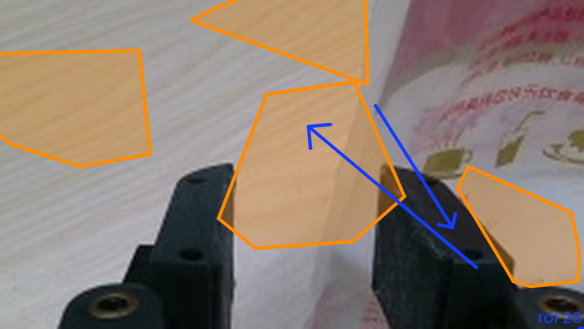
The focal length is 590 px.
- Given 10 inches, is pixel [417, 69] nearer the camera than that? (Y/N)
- Y.
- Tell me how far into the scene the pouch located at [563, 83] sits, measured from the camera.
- The pouch located at [563, 83] sits 4.9 inches from the camera.
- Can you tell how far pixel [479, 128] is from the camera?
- Pixel [479, 128] lies at roughly 5.1 inches from the camera.
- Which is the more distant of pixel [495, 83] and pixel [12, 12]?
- Depth comparison of pixel [495, 83] and pixel [12, 12]: the farther is pixel [12, 12].
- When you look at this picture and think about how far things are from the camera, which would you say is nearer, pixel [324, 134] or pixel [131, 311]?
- Comparing how far pixel [324, 134] and pixel [131, 311] are from the camera, the nearer is pixel [131, 311].
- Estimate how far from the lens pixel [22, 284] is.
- Pixel [22, 284] is at a depth of 9.0 inches.
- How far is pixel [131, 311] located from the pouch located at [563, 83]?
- The real-world distance between pixel [131, 311] and the pouch located at [563, 83] is approximately 3.9 inches.
